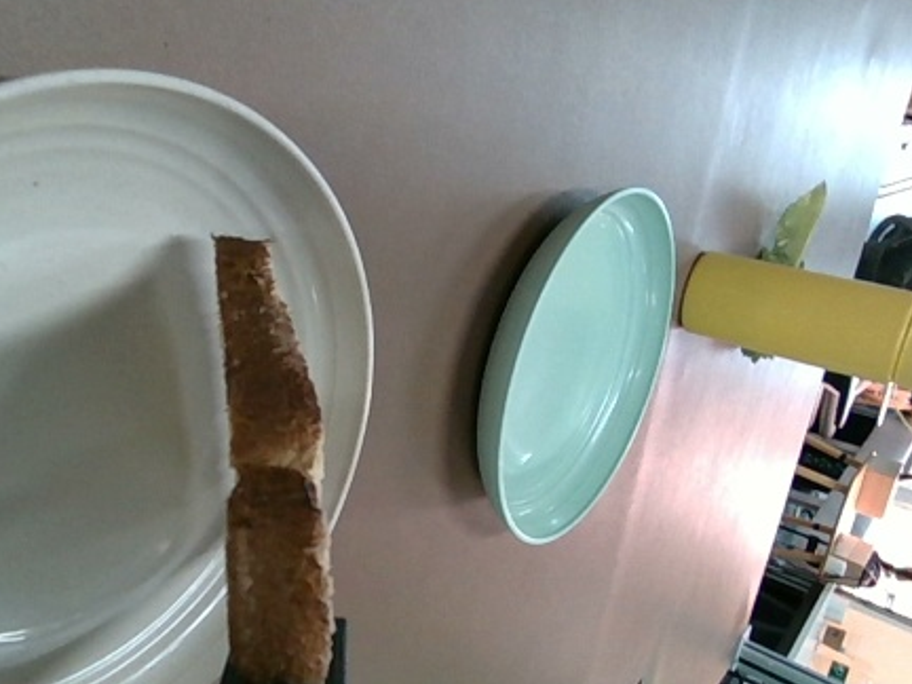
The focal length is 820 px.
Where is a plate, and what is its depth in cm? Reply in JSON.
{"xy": [579, 343], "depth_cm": 48.1}
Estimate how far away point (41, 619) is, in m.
0.222
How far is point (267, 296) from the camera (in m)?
0.176
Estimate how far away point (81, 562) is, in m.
0.230
